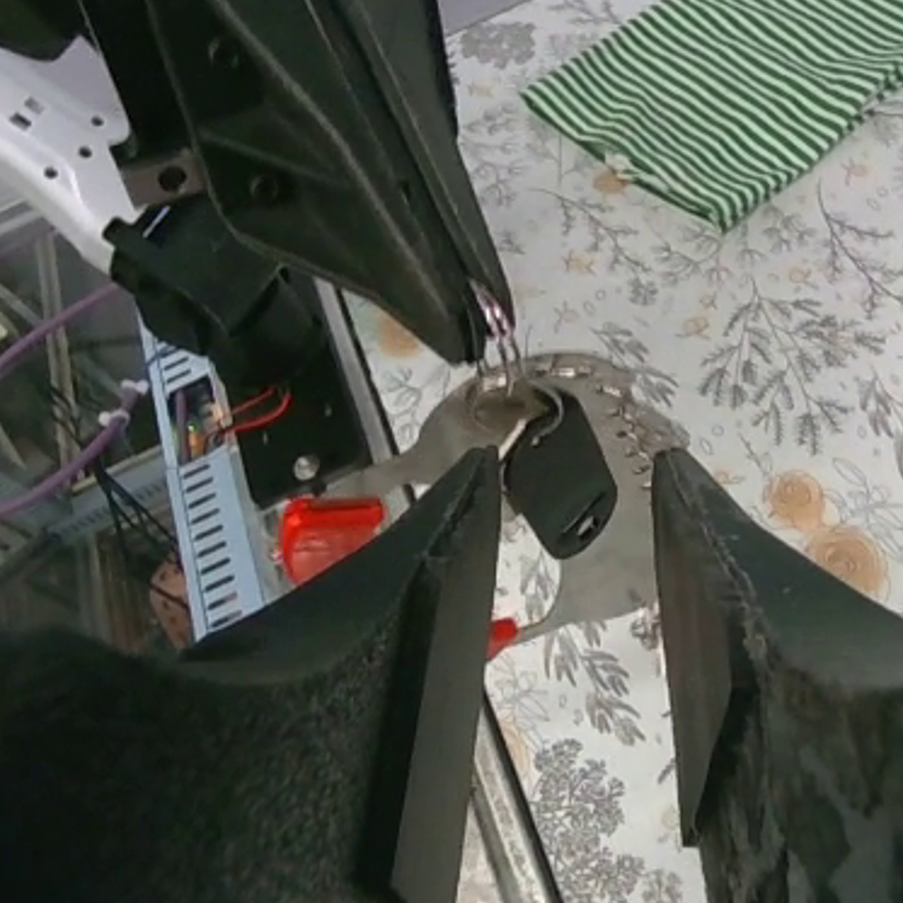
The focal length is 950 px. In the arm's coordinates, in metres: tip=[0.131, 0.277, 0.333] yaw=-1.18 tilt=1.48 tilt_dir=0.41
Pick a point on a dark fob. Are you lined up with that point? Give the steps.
Dark fob: at (560, 485)
Where the gripper would land if it went straight down: (729, 811)
Offset right in the picture ≈ -0.012 m
Offset up in the picture ≈ 0.016 m
Picture right, in the arm's axes = (cos(yaw), sin(yaw)) = (cos(-1.18), sin(-1.18)) = (0.381, -0.925)
Picture up, in the arm's axes = (-sin(yaw), cos(yaw)) = (0.925, 0.381)
Move = offset right · picture right + offset up · picture up = -0.012 · (0.381, -0.925) + 0.016 · (0.925, 0.381) = (0.010, 0.017) m
Target = tip + move = (0.131, 0.277) + (0.010, 0.017) = (0.141, 0.294) m
Length of the move = √(0.010² + 0.017²) = 0.01972 m
Lined up (within 0.02 m)? 0.01972 < 0.02, so yes
